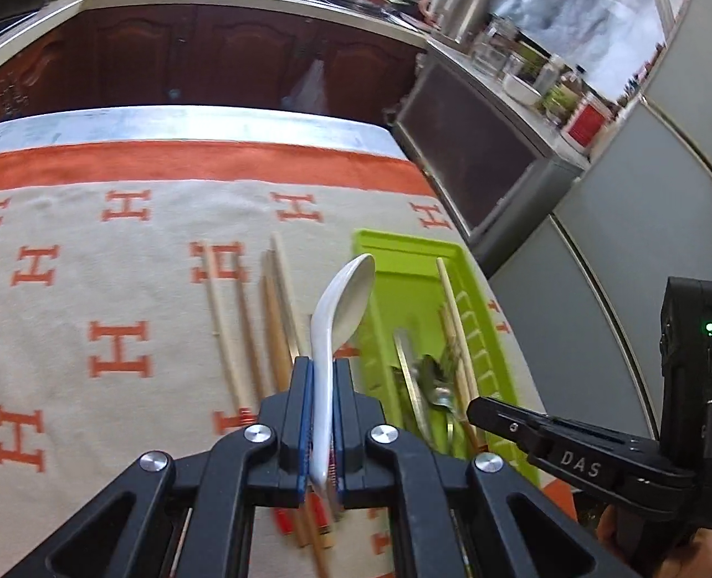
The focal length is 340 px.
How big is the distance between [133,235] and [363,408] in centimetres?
26.3

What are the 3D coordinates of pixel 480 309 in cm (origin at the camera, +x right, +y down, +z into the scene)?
(11.3, 1.9, 29.5)

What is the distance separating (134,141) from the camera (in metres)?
0.312

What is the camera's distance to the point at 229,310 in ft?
0.821

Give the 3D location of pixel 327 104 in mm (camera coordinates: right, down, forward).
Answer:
(-84, -612, 1014)

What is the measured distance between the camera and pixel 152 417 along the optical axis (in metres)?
0.183

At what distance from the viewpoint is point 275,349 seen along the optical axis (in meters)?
0.242

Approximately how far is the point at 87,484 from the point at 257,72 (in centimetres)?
106.0

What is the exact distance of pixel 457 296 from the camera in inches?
12.61

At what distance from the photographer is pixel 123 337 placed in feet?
0.664

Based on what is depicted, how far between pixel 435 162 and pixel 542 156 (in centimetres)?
37.6

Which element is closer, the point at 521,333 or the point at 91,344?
the point at 91,344

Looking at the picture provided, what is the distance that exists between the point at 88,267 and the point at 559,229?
2.501 feet

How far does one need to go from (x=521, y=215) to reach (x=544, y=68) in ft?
1.557

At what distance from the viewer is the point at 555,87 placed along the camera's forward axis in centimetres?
71.4

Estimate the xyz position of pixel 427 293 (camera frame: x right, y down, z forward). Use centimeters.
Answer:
(7.1, 0.5, 33.5)

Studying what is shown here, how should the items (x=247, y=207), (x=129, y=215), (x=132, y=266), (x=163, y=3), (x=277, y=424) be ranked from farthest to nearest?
(x=163, y=3)
(x=247, y=207)
(x=129, y=215)
(x=132, y=266)
(x=277, y=424)

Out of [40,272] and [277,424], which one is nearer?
[277,424]

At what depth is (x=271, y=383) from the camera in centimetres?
23.0

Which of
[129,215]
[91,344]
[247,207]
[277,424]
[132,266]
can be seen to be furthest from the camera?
[247,207]

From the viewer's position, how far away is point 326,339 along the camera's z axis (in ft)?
0.409

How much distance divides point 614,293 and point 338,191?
0.527 metres
